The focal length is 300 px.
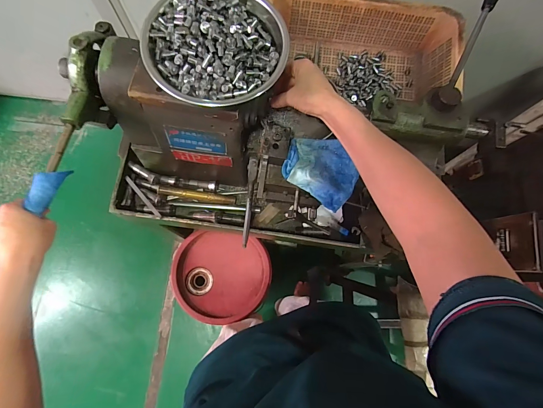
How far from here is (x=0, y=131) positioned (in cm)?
135.1

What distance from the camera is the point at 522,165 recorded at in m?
0.782

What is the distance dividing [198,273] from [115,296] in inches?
20.41

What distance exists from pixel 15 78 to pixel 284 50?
174.4 cm

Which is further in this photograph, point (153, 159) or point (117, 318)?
point (117, 318)

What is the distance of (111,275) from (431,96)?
4.234ft

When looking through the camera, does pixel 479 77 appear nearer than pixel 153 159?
No

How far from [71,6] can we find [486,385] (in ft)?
6.678

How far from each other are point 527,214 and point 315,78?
24.26 inches

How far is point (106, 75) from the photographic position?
0.415 meters

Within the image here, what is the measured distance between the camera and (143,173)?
0.637m

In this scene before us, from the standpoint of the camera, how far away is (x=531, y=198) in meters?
0.702

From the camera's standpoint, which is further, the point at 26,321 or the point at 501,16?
the point at 501,16

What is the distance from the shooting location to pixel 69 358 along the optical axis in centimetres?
113.2

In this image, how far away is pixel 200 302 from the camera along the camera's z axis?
0.909m

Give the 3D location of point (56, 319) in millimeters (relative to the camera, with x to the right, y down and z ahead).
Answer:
(-832, 446, 1149)

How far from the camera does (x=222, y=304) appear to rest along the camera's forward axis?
2.997ft

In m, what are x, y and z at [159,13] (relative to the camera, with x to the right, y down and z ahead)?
(-0.138, -0.233, 0.367)

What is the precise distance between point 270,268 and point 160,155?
0.480 meters

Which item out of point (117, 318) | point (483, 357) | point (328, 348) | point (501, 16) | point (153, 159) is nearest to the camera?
point (483, 357)

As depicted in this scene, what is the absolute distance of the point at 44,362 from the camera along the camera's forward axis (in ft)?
3.623

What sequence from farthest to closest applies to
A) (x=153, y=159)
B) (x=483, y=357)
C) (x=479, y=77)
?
(x=479, y=77), (x=153, y=159), (x=483, y=357)

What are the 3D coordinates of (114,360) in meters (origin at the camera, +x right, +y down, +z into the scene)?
(-0.610, 0.606, 1.156)
